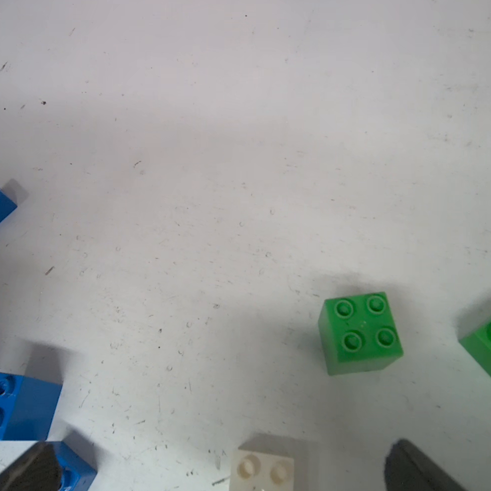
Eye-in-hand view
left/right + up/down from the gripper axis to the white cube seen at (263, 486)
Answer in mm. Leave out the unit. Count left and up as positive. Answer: [-19, -76]
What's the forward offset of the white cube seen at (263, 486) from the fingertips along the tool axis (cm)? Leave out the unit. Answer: 4.0
